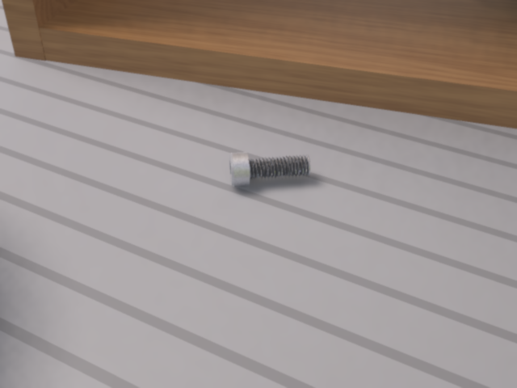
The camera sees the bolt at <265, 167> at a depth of 0.230 m.
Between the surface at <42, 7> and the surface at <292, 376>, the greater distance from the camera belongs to the surface at <42, 7>.
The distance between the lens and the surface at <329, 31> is 0.305 m.
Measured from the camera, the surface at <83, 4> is 0.330 m away.
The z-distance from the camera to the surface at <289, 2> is 0.334 m.
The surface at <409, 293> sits 0.192 m from the camera.
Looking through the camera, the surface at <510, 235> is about 0.213 m away.
